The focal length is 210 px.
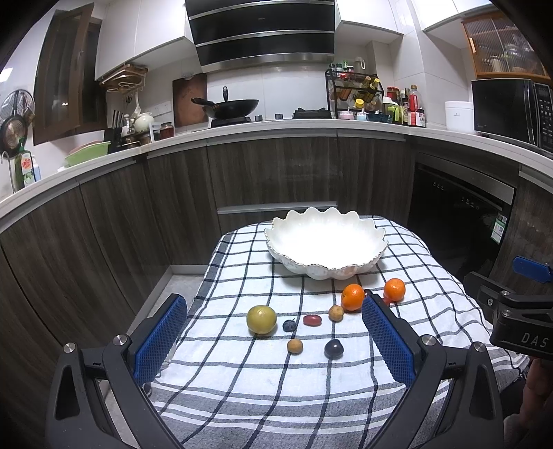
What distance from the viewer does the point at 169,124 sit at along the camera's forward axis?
1217 millimetres

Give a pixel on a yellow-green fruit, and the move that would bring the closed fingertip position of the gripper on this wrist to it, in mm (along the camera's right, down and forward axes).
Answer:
(262, 319), offset (-17, 89, 163)

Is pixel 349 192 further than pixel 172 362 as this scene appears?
Yes

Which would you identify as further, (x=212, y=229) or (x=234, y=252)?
(x=212, y=229)

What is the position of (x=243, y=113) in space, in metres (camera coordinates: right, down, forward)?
(-0.165, -0.657, 1.011)

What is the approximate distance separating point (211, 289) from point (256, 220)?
64.0cm

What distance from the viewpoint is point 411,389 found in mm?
40

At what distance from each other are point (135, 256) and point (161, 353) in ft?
3.242

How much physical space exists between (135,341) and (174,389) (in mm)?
234

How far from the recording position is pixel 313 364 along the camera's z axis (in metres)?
0.251

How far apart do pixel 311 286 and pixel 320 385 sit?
210 mm

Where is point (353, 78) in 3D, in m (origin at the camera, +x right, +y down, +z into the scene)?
(0.475, -0.927, 0.944)

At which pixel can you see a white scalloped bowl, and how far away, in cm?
(327, 242), 54.3 cm

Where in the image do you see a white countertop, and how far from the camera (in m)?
(277, 128), 0.795 m

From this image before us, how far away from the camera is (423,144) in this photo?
0.700m

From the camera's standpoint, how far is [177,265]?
3.871ft

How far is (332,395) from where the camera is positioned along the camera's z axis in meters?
0.200

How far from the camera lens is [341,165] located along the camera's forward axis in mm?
876

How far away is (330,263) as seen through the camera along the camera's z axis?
0.461m

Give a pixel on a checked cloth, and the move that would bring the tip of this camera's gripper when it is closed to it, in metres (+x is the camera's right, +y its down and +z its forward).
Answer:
(277, 380), offset (0.005, 0.157, 0.103)

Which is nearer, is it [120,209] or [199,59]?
[120,209]
